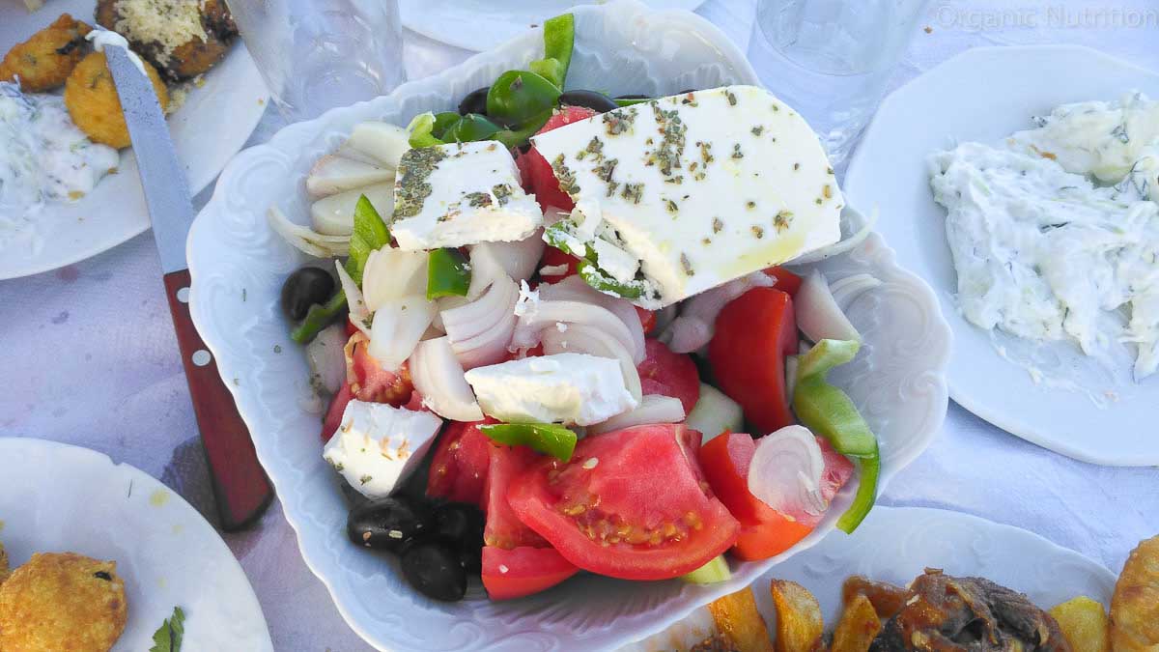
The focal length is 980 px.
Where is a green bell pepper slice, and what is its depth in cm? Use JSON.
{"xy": [839, 421], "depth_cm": 33.8}
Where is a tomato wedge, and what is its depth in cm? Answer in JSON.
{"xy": [628, 503], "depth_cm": 31.8}
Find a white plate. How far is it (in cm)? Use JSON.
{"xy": [917, 552], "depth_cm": 40.3}
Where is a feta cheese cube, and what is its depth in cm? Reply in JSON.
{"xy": [694, 190], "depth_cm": 34.1}
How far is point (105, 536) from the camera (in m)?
0.386
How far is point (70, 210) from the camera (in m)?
0.448
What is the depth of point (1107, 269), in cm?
45.4
